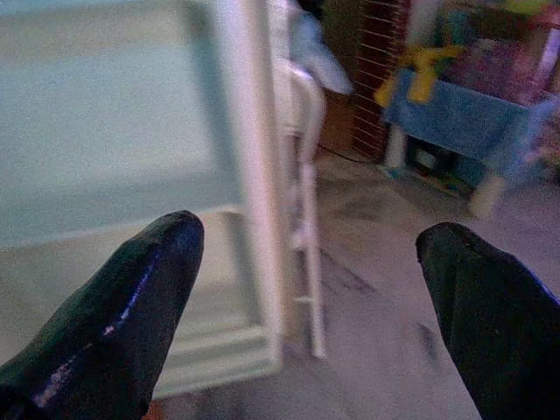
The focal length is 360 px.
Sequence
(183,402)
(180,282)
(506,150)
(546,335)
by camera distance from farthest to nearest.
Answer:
1. (506,150)
2. (183,402)
3. (180,282)
4. (546,335)

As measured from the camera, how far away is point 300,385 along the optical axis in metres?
0.826

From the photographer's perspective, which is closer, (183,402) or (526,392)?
(526,392)

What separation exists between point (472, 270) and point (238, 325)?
1.458 ft

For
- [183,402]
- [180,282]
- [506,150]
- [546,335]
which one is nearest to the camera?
[546,335]

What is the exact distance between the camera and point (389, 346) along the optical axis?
2.856 ft

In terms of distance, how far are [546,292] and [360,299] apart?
0.937 metres

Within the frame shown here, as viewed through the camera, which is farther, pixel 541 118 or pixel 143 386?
pixel 541 118

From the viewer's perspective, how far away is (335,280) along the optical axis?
1005 mm

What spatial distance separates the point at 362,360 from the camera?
0.851m

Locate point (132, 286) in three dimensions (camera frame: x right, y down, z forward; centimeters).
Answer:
(-2.7, 1.5, 6.5)

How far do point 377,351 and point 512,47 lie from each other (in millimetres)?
961

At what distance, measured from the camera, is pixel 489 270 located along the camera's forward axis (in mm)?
74

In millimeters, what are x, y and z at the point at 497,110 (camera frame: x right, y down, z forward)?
(690, -305, 1104)

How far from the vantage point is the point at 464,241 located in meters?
0.085

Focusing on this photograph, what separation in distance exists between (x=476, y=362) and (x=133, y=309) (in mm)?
72

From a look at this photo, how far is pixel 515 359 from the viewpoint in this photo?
66mm

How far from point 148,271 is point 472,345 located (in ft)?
0.234

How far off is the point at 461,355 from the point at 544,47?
1.227 meters

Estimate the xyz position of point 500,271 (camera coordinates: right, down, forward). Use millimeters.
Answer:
(46, 13, 72)

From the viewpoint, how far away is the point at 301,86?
460 mm

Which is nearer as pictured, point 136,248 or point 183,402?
point 136,248

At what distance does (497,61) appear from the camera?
107.8cm
